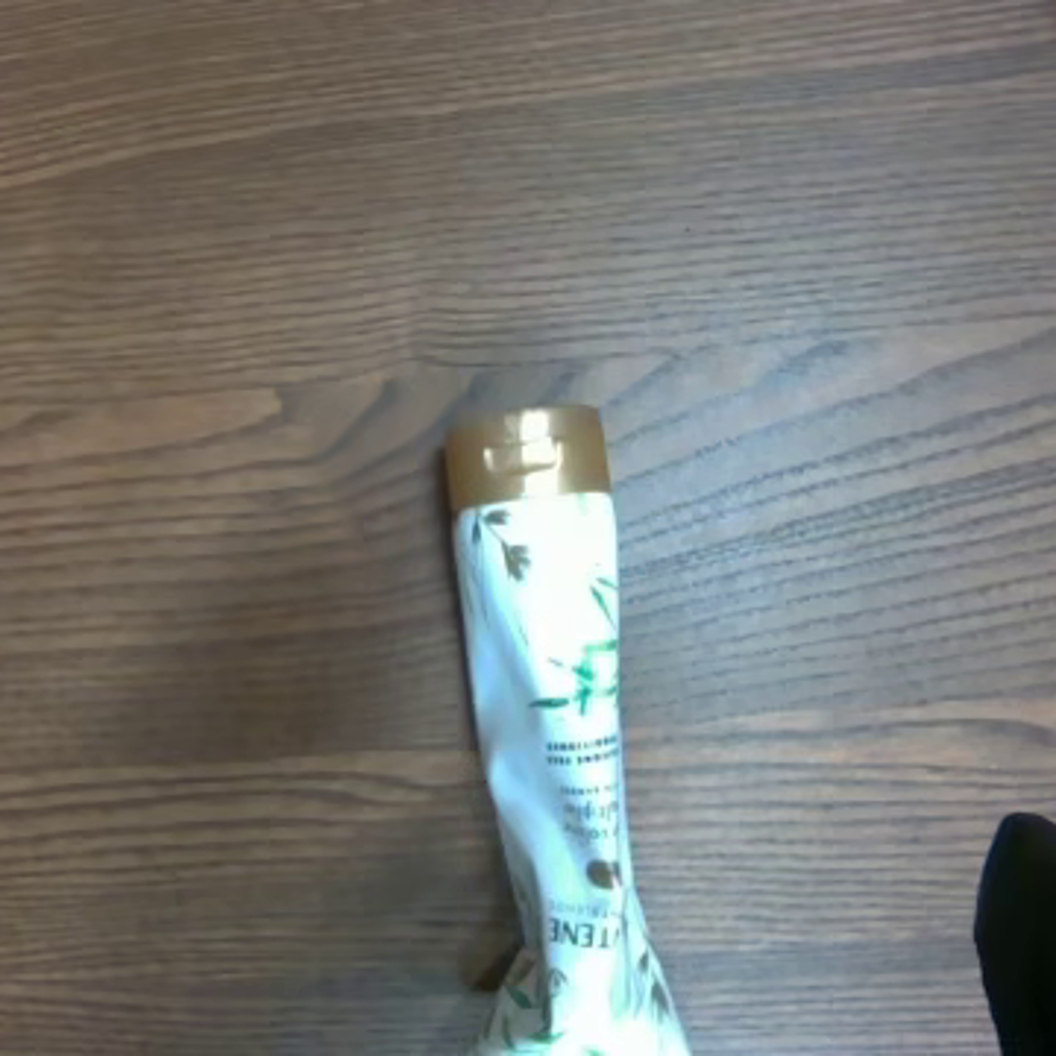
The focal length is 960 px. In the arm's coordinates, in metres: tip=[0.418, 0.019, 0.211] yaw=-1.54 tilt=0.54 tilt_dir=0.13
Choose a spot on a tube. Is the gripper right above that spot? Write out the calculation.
Tube: at (585, 998)
Spot straight below the gripper: (498, 700)
Error right in the image ~ 0.024 m
Error up in the image ~ -0.077 m
Image right, in the arm's axes = (cos(yaw), sin(yaw)) = (cos(-1.54), sin(-1.54)) = (0.031, -1.000)
Image up, in the arm's axes = (-sin(yaw), cos(yaw)) = (1.000, 0.031)
Move = error right * image right + error up * image up = 0.024 * (0.031, -1.000) + (-0.077) * (1.000, 0.031) = (-0.076, -0.026) m
Target = tip + move = (0.418, 0.019) + (-0.076, -0.026) = (0.342, -0.007) m
Length of the move = sqrt((-0.076)**2 + (-0.026)**2) = 0.080 m
Lined up (within 0.02 m)? 0.080 >= 0.02, so no
